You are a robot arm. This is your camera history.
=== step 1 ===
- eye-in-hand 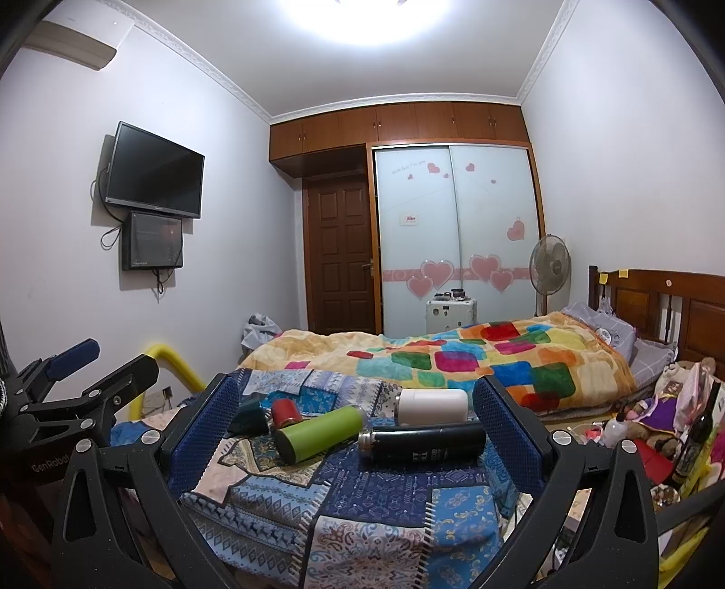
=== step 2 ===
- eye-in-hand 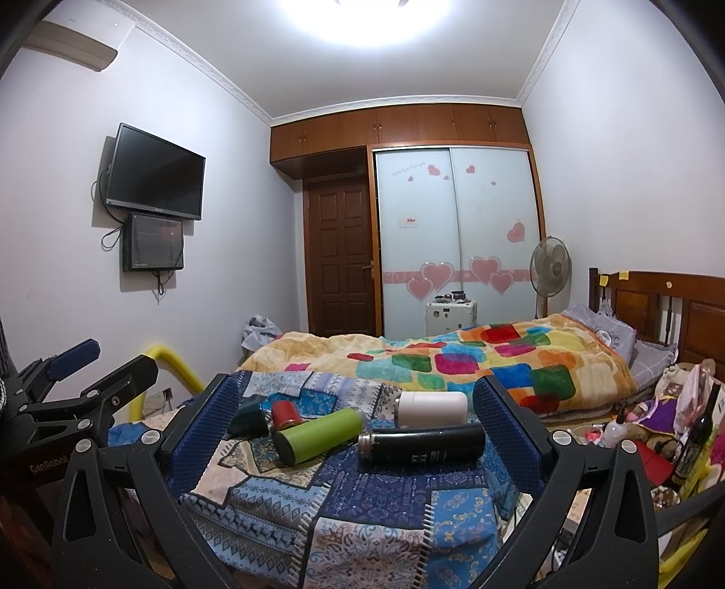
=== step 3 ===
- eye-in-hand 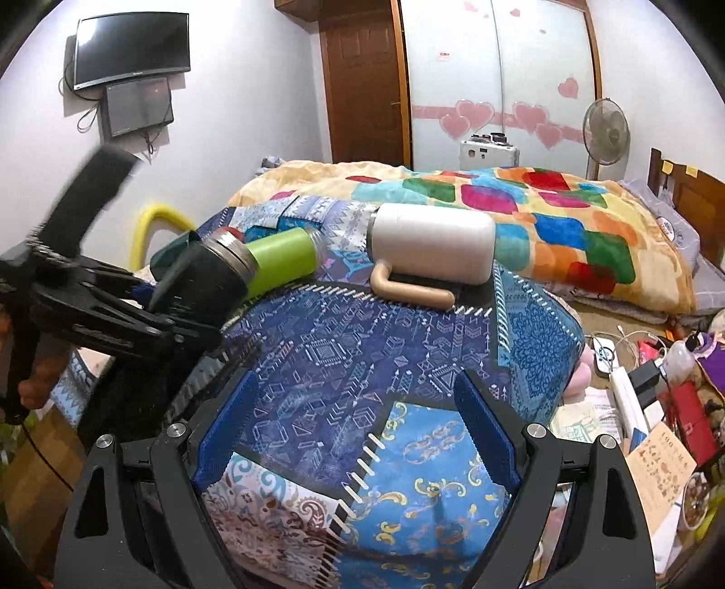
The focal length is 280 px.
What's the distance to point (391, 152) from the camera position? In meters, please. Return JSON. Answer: {"value_m": 2.5}
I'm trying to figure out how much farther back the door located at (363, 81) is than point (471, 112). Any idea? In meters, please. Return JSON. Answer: {"value_m": 0.6}
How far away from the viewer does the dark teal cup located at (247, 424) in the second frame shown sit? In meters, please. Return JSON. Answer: {"value_m": 0.5}
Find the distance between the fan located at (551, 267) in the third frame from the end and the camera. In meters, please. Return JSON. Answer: {"value_m": 1.6}
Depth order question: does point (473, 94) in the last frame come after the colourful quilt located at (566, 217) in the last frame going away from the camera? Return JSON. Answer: {"value": true}
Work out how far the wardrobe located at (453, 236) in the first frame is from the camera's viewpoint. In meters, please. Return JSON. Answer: {"value_m": 2.2}
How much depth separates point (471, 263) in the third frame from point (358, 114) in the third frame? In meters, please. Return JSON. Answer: {"value_m": 2.1}
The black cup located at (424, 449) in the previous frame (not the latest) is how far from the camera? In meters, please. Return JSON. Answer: {"value_m": 0.4}
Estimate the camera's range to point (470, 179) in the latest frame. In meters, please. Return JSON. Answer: {"value_m": 0.7}
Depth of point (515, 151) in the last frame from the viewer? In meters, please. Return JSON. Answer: {"value_m": 1.3}
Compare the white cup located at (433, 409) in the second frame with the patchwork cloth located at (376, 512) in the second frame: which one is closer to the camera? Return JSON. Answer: {"value": "patchwork cloth"}
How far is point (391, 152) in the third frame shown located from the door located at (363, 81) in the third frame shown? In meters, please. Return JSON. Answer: {"value_m": 0.8}
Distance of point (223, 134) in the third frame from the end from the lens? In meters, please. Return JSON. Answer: {"value_m": 1.7}
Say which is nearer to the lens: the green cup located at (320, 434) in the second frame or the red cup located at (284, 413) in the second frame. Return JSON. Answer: {"value": "green cup"}
